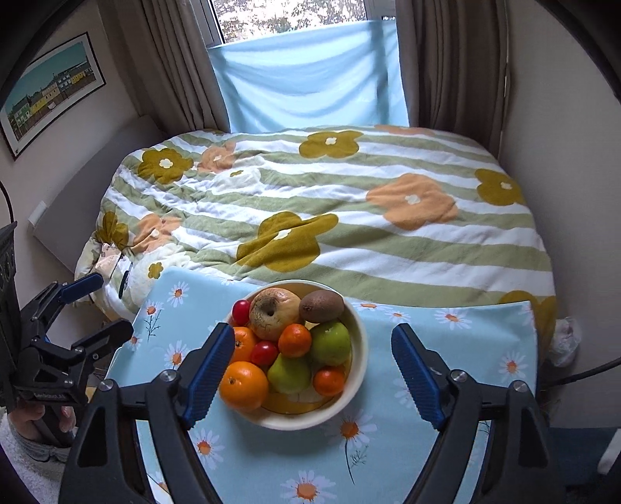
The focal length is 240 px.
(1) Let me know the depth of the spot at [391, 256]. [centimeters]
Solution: Looks like 58.6 centimeters.
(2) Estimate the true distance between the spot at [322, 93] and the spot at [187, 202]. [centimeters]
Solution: They're about 96.4 centimeters apart.
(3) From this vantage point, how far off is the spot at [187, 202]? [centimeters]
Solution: Roughly 92.8 centimeters.
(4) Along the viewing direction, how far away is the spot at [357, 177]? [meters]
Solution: Maybe 0.783 meters.
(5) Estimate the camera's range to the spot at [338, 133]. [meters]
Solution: Maybe 0.961 meters.
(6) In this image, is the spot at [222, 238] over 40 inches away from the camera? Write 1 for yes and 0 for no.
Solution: 0
